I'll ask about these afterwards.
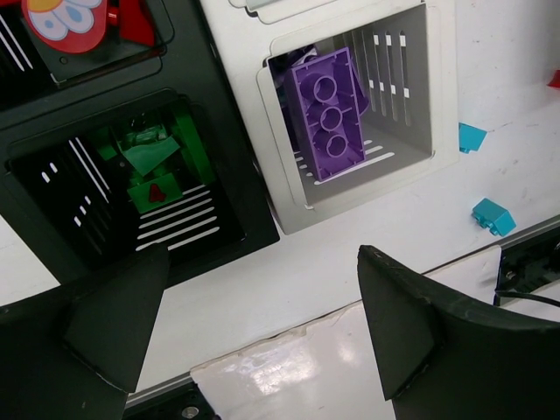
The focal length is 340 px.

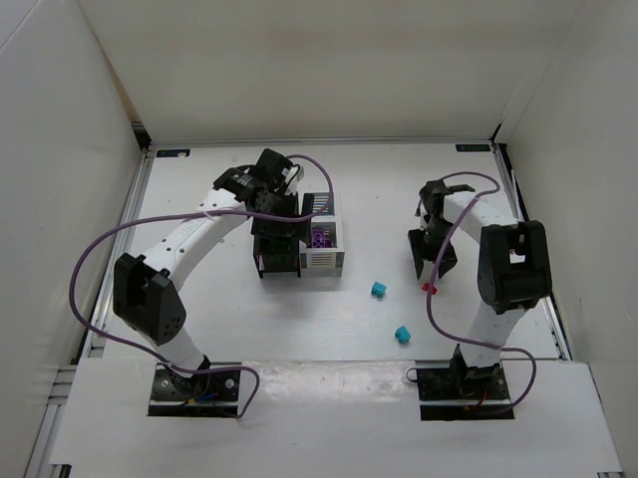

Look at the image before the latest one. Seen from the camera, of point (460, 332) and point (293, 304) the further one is point (293, 304).
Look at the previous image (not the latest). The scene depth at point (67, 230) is 158 millimeters.
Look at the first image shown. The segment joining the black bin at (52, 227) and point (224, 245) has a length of 78 millimeters.
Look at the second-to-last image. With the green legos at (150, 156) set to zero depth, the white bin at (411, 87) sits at -45 millimeters.
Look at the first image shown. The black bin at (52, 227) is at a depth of 148 millimeters.
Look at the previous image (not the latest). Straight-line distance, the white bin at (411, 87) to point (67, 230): 183 millimeters.
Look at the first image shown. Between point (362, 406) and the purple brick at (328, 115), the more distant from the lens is point (362, 406).
